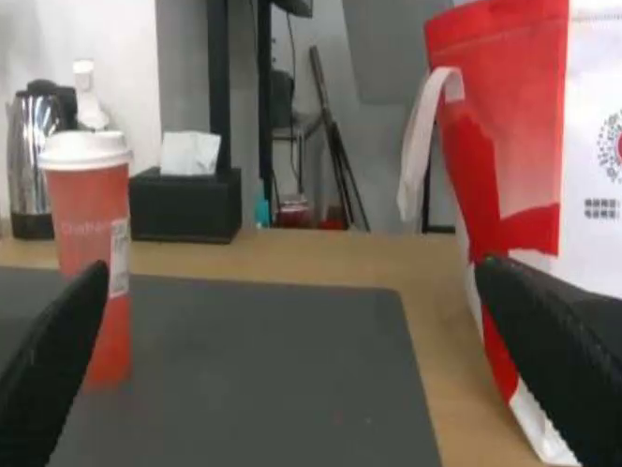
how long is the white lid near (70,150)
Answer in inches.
The physical length of the white lid near (70,150) comes to roughly 3.2 in.

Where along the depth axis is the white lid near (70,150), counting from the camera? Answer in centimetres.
Along the camera's viewing axis, the white lid near (70,150) is 42.0 cm out.

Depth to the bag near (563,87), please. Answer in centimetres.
Measured from the camera, the bag near (563,87) is 34.3 cm away.

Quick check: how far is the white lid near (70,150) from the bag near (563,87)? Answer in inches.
The white lid near (70,150) and the bag near (563,87) are 16.3 in apart.

